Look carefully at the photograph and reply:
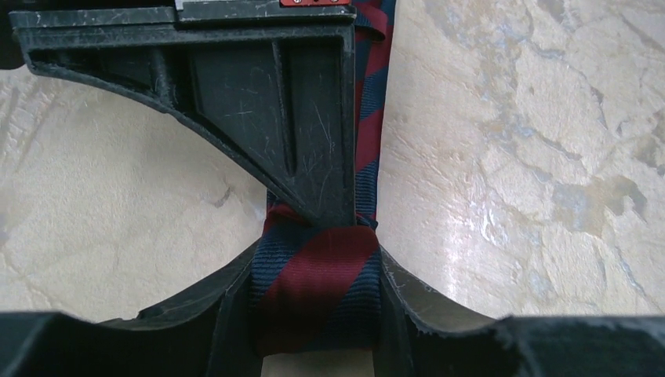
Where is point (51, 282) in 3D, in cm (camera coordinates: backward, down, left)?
(-14.7, 4.1, 12.6)

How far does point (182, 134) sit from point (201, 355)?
13.2 cm

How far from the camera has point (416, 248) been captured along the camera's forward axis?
15.7cm

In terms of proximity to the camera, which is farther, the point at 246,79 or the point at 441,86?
the point at 441,86

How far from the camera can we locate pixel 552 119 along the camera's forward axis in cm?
18.0

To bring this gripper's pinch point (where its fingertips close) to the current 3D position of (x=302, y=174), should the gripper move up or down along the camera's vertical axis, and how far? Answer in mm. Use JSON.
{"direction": "up", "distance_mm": 30}

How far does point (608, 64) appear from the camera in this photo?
19.2 cm

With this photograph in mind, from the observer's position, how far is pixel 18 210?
0.157m

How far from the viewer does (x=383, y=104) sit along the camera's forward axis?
0.176 m

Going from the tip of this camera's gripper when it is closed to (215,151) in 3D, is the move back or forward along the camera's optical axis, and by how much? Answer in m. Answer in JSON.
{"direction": "forward", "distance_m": 0.021}

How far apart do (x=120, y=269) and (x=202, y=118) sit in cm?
8.8

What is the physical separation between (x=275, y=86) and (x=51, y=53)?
0.066m

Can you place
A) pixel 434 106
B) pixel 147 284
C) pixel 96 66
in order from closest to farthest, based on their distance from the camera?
pixel 96 66
pixel 147 284
pixel 434 106

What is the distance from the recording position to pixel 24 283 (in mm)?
147

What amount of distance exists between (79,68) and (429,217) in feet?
0.476

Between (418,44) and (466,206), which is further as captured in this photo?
(418,44)

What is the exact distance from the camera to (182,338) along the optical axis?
0.195 ft

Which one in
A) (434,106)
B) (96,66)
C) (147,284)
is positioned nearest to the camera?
(96,66)

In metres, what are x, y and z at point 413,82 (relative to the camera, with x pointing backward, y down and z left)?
(-0.185, -0.058, -0.042)

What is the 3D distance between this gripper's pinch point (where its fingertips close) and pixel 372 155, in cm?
5.0

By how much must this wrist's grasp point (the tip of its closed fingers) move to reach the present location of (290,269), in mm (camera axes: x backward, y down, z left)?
(40, 1, 8)

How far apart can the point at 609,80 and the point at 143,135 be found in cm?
25.5

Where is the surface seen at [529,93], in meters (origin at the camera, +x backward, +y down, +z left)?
(-0.185, -0.053, -0.106)

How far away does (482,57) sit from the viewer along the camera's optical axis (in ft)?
0.628

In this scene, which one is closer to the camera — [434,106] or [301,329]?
[301,329]

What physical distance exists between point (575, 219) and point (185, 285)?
0.186m

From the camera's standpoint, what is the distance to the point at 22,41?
3.78 inches
